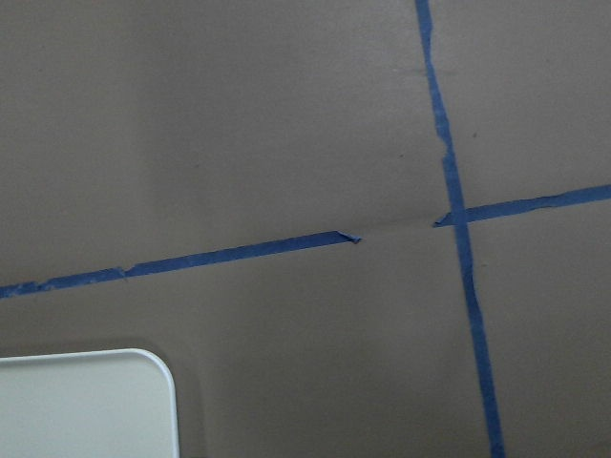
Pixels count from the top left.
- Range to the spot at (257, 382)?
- 341mm.
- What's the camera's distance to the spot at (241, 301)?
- 346mm.
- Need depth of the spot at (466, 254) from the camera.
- 324mm.
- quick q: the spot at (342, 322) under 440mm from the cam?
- Yes.
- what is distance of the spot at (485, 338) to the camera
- 319mm.
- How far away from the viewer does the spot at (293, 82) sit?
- 352mm.
